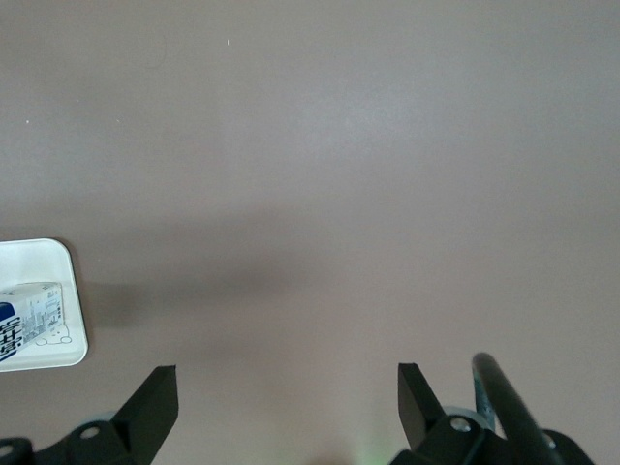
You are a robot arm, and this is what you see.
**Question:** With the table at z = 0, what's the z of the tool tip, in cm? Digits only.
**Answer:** 44.7

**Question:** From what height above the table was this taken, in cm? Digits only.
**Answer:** 59.7

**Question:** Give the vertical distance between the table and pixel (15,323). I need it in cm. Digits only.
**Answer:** 11.6

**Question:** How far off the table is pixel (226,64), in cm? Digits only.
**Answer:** 0.0

